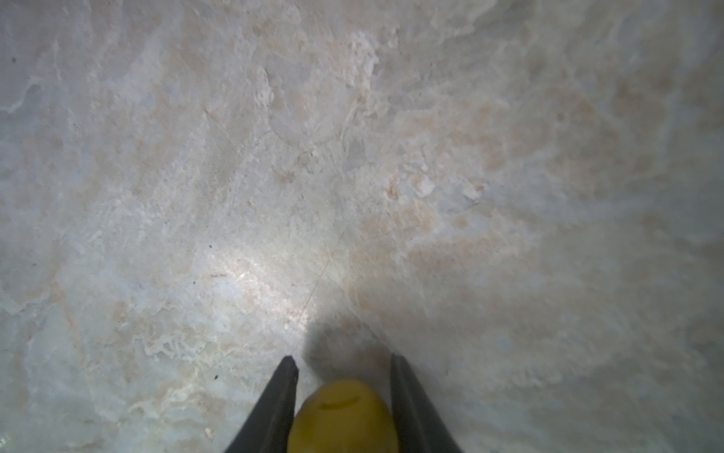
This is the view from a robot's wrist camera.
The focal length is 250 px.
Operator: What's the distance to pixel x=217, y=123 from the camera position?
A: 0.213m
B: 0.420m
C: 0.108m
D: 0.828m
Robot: C
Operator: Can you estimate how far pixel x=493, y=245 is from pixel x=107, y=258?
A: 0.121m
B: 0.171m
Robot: B
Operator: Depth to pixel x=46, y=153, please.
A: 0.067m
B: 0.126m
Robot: B
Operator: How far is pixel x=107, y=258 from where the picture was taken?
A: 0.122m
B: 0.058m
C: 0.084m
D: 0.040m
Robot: A
